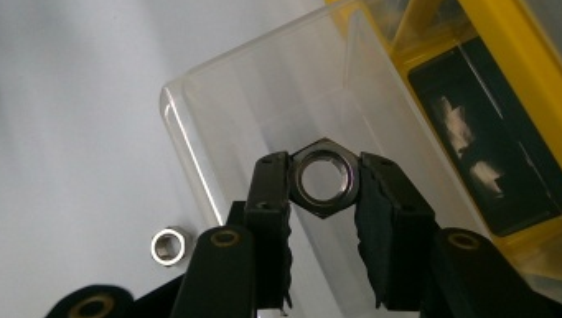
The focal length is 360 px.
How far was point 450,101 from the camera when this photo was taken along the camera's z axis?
0.193 metres

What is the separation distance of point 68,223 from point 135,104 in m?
0.086

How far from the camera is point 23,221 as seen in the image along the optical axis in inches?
9.11

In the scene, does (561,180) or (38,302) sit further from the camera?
(38,302)

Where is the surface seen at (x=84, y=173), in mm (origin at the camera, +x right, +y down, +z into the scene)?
(-127, 10, 233)

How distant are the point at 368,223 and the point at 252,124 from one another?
0.479 ft

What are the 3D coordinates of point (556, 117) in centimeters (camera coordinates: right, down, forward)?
(7.8, -1.2, 9.9)

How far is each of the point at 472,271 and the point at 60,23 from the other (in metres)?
0.297

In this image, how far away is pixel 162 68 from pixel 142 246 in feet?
0.382

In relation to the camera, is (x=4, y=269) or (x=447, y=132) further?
(x=4, y=269)

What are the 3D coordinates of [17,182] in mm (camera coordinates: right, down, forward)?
(-173, 15, 237)

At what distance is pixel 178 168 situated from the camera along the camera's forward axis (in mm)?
227

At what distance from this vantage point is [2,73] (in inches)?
9.98

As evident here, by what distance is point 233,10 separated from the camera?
244 millimetres

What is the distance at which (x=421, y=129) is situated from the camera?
116mm

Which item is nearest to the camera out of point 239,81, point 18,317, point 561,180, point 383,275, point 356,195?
point 383,275

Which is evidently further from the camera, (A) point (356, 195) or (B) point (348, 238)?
(B) point (348, 238)

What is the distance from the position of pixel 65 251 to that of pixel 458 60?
260mm

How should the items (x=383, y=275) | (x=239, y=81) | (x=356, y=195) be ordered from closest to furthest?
1. (x=383, y=275)
2. (x=356, y=195)
3. (x=239, y=81)

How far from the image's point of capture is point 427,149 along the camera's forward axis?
118mm

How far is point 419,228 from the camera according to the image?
7.4 centimetres

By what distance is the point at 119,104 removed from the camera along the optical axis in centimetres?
24.0

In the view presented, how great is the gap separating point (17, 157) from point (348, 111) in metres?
0.220
